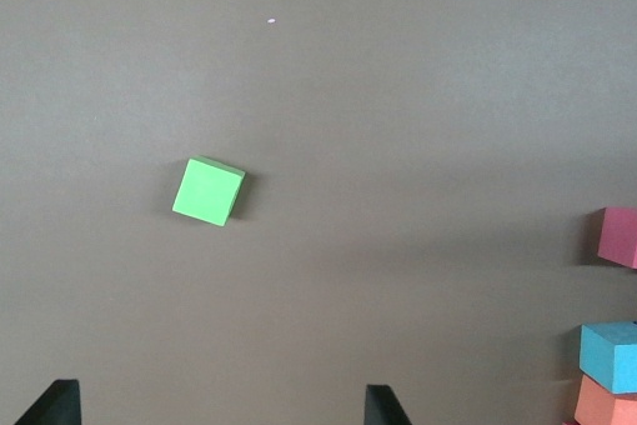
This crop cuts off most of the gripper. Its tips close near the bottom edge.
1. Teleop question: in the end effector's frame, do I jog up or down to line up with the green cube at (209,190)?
Move the gripper up.
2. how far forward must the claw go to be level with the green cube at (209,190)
About 36.6cm, forward only.
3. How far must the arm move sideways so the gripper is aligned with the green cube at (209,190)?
Should be 3.8cm left.
